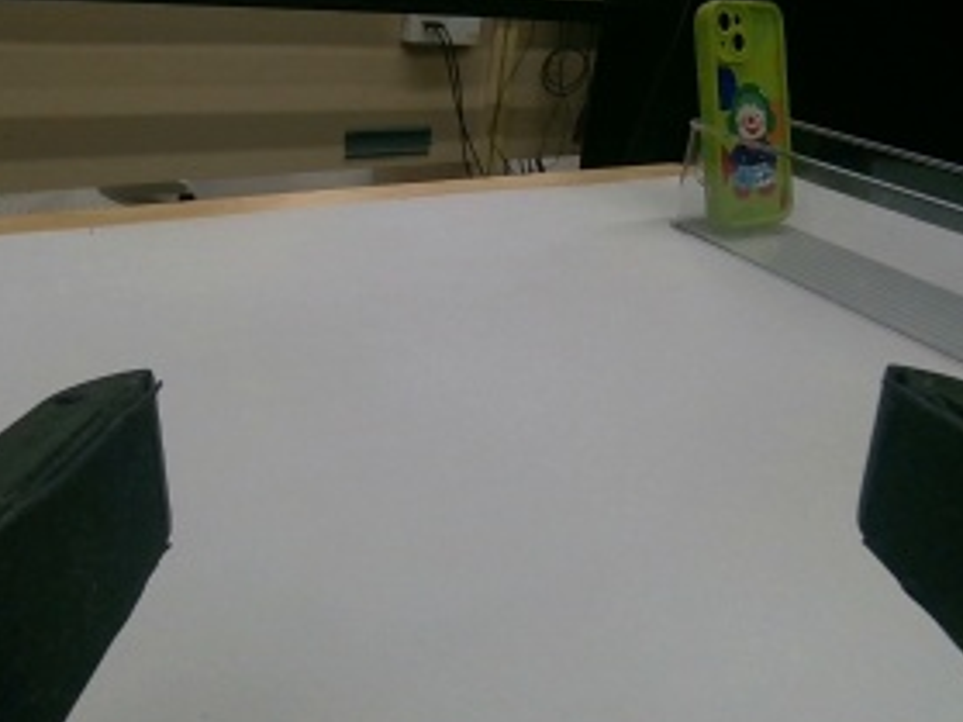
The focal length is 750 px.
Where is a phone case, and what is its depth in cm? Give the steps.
Position in the image: (740, 25)
Edge pixels: (737, 0), (751, 227)
Span in pixels = sqrt((751 - 737)^2 + (227 - 0)^2) = 227 px
Actual span: about 15.6 cm
Depth = focal length * actual span / span in pixels = 750 * 15.6 / 227 = 51.5 cm
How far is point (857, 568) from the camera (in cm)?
23.9
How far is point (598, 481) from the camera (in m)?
0.267
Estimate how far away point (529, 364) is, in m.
0.339
